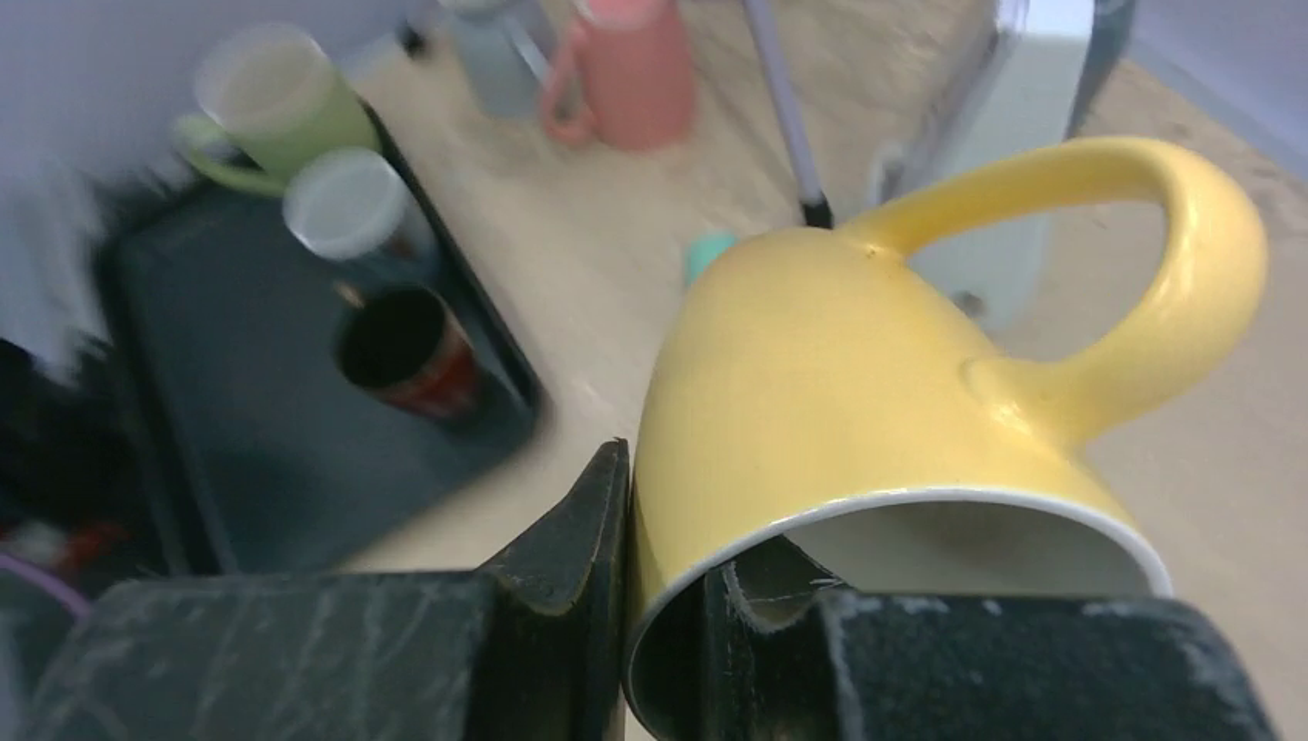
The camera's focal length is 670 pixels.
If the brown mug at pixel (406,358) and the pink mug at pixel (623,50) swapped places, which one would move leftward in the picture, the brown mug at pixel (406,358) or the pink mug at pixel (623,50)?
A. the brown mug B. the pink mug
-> B. the pink mug
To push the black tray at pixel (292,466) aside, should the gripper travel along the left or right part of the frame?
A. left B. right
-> A. left
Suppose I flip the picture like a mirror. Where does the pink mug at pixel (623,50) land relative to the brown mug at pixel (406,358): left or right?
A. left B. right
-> A. left
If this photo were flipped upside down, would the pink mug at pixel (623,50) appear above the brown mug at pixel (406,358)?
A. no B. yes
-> A. no
